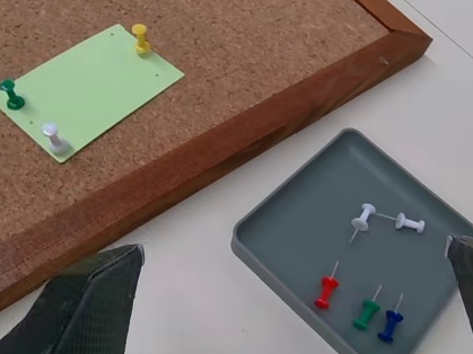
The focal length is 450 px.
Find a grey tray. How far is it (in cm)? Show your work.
Pixel: (360, 277)
Edge pixels: (289, 178), (436, 318)
Size in pixels = sqrt((436 - 289)**2 + (318 - 178)**2) = 203 px
True size ~ 9.1 cm
Distance from the camera = focal length * true size / size in pixels = 450 * 9.1 / 203 = 20.2 cm
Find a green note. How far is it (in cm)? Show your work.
Pixel: (88, 88)
Edge pixels: (24, 130), (137, 49)
Size in pixels = sqrt((137 - 24)**2 + (130 - 49)**2) = 139 px
True size ~ 7.0 cm
Distance from the camera = focal length * true size / size in pixels = 450 * 7.0 / 139 = 22.7 cm
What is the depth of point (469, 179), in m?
0.245
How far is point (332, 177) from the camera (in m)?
0.223
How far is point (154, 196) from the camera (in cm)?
19.1
